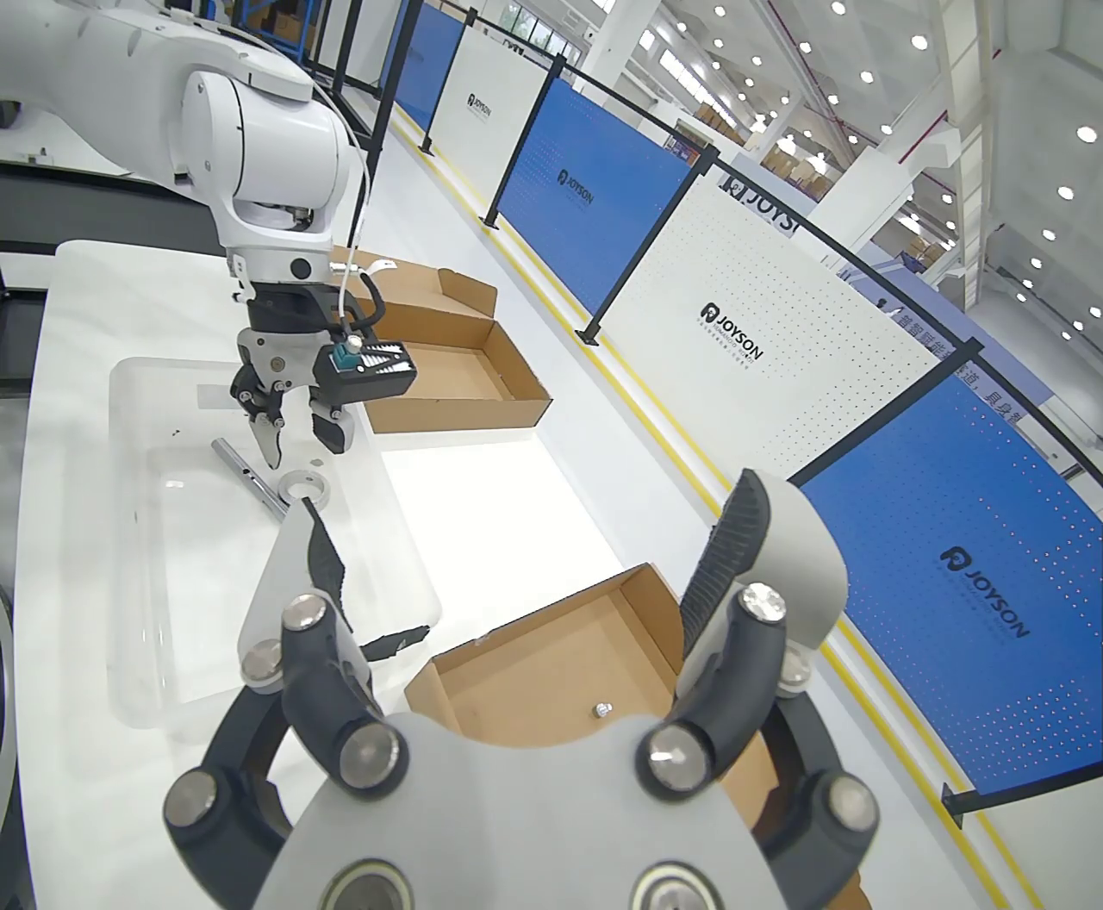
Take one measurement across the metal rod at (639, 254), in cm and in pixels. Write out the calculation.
Actual size ≈ 114.4 cm
Endpoints: (584, 341), (711, 145)
Size in the image = √((711 - 584)² + (341 - 145)²) = 234 px
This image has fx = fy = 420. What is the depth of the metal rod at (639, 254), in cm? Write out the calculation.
Distance from the camera = focal length · actual size / size in the image = 420 · 114.4 / 234 = 205.3 cm
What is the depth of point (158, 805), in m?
0.244
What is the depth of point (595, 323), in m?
2.367
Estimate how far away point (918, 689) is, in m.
1.563
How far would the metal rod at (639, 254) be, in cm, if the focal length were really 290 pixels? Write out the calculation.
Distance from the camera = focal length · actual size / size in the image = 290 · 114.4 / 234 = 141.8 cm
